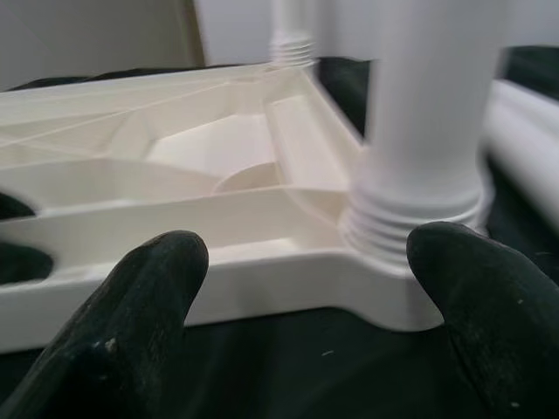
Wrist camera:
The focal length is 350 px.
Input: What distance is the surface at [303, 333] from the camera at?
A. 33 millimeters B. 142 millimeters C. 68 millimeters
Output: B
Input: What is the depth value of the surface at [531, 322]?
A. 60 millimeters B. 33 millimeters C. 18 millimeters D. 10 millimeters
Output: A
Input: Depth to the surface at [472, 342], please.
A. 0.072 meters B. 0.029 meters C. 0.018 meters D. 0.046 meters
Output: A
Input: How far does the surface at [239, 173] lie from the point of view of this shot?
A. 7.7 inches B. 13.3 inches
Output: A
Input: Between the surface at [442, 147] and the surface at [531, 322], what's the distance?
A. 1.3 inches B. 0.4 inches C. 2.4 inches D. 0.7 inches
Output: C
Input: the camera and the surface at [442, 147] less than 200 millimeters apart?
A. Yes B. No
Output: A
